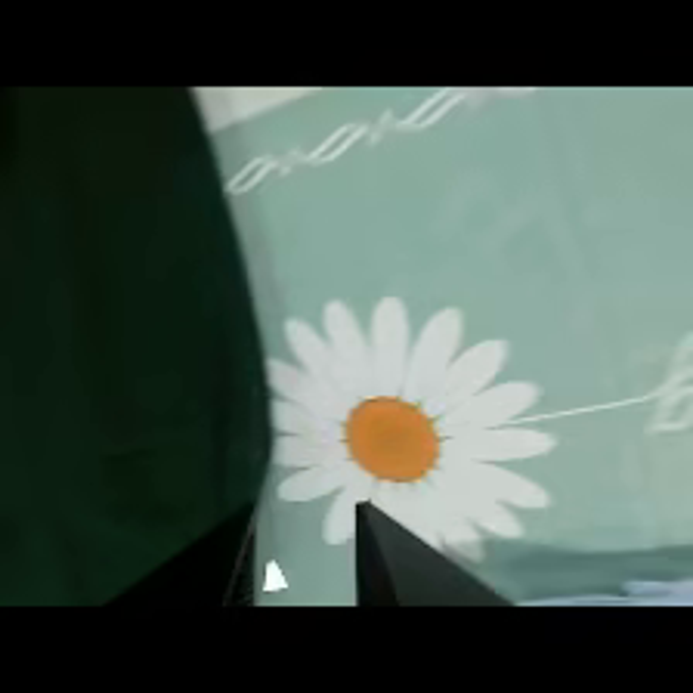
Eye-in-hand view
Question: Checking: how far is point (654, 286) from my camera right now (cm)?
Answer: About 24.9 cm.

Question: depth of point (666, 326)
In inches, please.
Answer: About 10.0 in.

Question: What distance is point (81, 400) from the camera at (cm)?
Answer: About 34.1 cm.

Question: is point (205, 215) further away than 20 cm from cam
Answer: Yes.

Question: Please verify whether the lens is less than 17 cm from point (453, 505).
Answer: No.

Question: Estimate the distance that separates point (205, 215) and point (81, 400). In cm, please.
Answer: About 11.5 cm.

